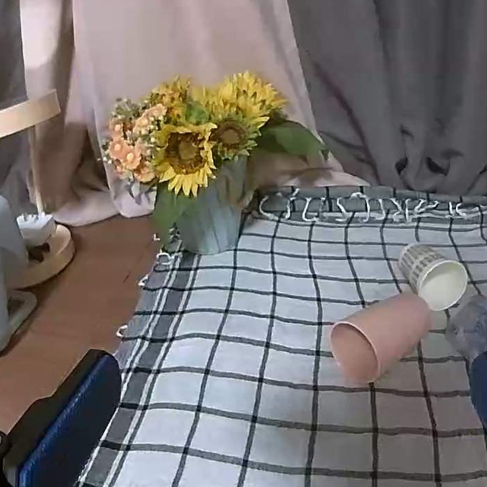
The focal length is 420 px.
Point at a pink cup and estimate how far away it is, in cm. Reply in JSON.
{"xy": [378, 335], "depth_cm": 40.6}
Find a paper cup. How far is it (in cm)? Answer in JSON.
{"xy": [439, 279], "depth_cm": 51.5}
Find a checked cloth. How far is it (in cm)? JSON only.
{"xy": [240, 475], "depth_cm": 33.1}
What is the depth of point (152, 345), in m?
0.478
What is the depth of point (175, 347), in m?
0.475
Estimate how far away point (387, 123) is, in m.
0.680
